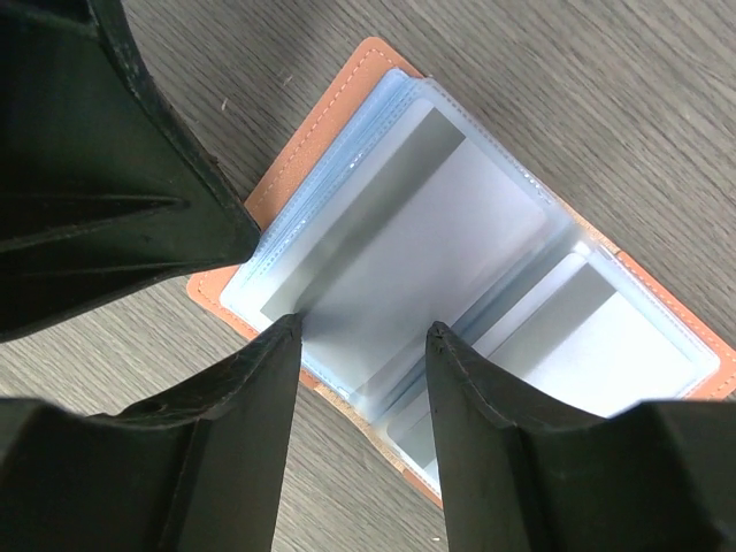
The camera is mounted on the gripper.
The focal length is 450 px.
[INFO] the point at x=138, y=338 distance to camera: 16.7 centimetres
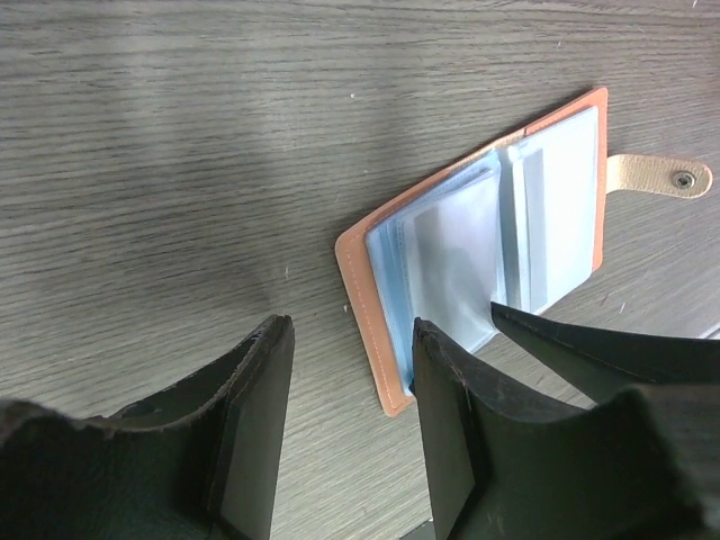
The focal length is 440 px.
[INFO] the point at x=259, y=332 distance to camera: 12.6 centimetres
